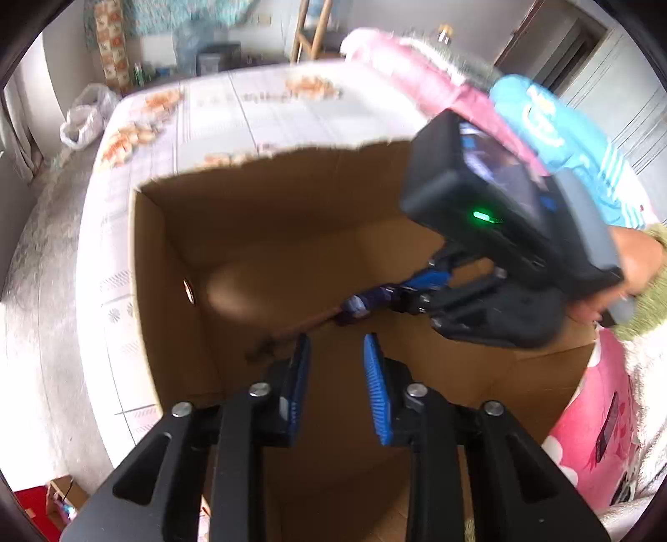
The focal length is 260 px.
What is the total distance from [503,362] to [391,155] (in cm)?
27.7

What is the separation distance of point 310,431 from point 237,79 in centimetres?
58.8

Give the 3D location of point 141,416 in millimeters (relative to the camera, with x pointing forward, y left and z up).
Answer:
(156, 173, -122)

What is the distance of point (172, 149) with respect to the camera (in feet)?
0.882

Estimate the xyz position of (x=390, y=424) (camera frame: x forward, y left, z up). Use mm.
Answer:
(67, -17, -44)

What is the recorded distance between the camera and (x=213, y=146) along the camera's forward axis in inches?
11.14

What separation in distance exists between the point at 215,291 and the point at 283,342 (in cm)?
7.8

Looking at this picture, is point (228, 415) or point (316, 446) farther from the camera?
point (316, 446)

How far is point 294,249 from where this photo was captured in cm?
24.8

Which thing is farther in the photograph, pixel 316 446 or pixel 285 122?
pixel 285 122

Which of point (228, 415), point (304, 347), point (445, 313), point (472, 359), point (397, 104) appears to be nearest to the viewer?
point (228, 415)

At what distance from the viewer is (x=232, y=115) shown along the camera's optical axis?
1.037ft

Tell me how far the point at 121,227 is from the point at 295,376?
280 mm

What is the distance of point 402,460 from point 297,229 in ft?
0.811

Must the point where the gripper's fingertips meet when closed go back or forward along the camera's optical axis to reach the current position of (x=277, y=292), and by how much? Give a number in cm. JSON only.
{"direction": "forward", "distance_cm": 9.9}

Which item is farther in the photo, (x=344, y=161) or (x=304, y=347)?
(x=344, y=161)

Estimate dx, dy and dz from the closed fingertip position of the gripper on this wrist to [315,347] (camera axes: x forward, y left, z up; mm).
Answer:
(89, 16, -24)

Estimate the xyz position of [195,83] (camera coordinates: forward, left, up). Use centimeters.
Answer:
(34.4, 28.2, 40.1)

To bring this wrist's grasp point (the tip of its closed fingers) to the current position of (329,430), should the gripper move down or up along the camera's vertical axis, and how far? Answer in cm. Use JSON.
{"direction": "down", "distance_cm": 9.5}

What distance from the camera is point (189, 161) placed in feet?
0.874

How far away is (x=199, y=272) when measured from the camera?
0.720 feet

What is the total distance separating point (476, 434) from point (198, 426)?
0.292 ft

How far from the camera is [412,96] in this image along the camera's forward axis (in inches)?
17.24

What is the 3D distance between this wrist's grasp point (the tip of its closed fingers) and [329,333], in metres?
0.097

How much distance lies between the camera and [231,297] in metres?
0.218

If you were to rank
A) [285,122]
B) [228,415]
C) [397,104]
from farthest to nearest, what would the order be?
[397,104] > [285,122] > [228,415]

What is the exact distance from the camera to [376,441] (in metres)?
0.201
